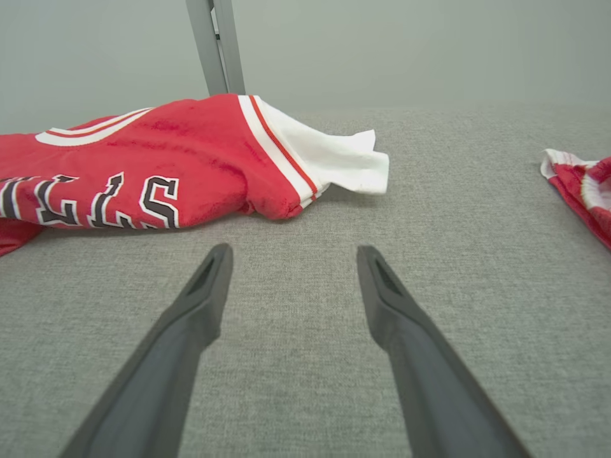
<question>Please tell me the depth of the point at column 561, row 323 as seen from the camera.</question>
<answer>Somewhere near 14.8 cm.</answer>
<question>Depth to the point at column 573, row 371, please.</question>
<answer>I'd estimate 13.3 cm.</answer>
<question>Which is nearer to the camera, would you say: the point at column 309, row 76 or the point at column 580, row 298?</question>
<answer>the point at column 580, row 298</answer>
